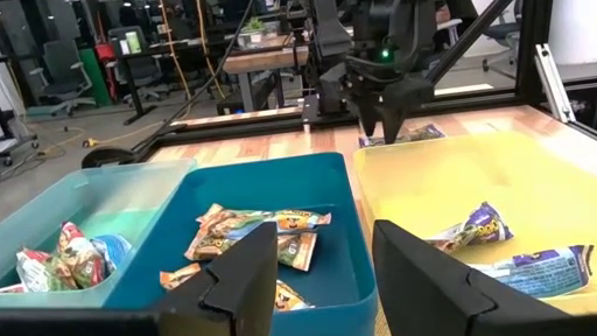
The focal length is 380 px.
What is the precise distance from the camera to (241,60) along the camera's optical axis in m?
1.93

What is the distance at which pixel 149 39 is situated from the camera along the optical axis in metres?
4.17

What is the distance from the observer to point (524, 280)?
28.8cm

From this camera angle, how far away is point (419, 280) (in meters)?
0.07

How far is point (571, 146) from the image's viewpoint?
539 mm

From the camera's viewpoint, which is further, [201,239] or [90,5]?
[90,5]

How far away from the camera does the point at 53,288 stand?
1.162ft

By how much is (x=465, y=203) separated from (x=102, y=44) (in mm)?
4628

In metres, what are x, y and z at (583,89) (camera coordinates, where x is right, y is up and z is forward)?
(0.517, 0.143, 0.688)

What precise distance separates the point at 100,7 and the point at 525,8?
4622 mm

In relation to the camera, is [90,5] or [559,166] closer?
[559,166]

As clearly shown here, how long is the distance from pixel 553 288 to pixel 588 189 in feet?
0.31

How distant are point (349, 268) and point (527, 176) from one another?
22.0 centimetres

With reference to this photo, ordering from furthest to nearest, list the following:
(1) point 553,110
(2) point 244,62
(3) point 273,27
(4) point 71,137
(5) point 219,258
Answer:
(4) point 71,137
(3) point 273,27
(2) point 244,62
(1) point 553,110
(5) point 219,258

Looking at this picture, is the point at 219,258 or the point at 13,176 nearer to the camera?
the point at 219,258

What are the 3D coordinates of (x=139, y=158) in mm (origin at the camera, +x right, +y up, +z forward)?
(-296, 18, 696)

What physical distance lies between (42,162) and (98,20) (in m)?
1.75

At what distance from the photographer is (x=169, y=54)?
13.184 ft

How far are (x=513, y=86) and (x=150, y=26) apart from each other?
4.21 meters

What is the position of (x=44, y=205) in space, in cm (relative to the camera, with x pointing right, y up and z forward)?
(-31.8, -4.8, 46.4)

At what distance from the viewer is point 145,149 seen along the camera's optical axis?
0.72 metres

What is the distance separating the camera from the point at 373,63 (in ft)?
1.54

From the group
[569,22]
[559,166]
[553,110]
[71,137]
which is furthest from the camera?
[71,137]
